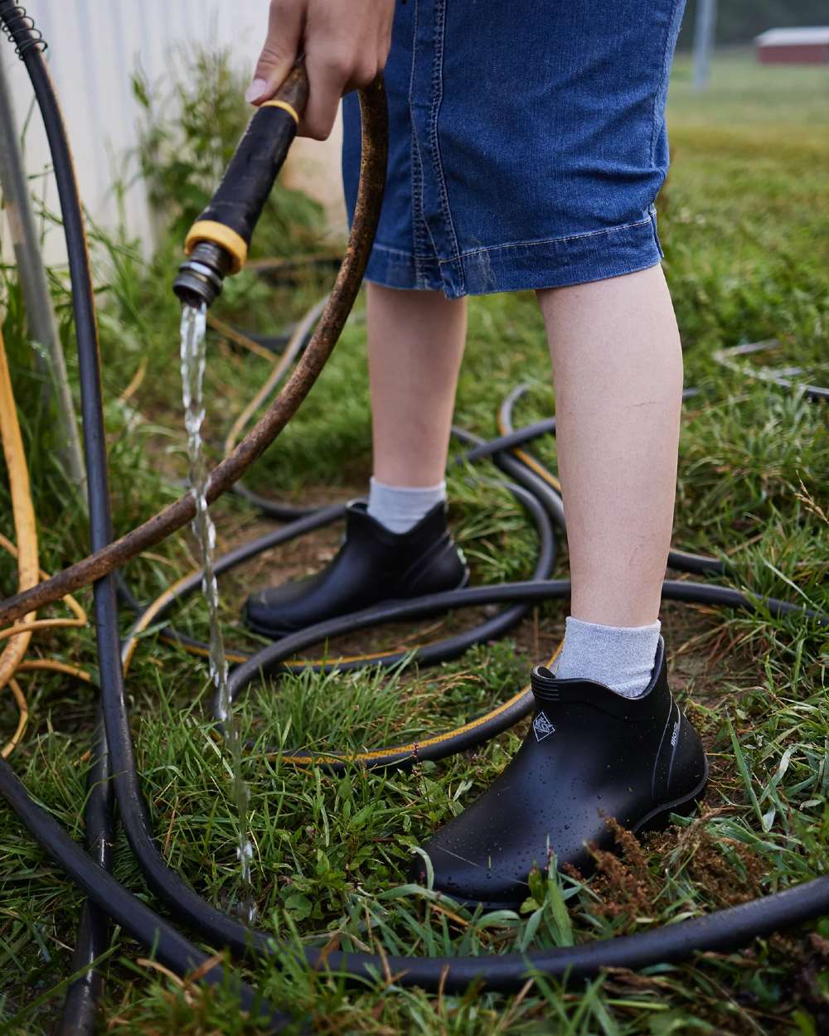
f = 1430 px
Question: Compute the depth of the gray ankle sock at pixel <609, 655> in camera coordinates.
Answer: 1.098 m

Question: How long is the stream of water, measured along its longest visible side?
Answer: 0.440 m

